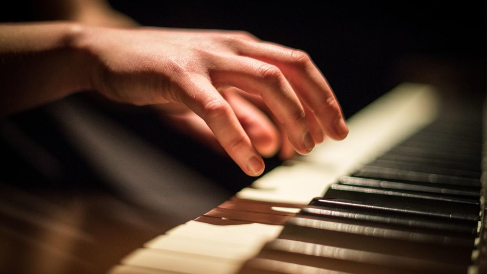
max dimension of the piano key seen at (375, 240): 9.0 cm
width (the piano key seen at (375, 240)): 1.0 cm
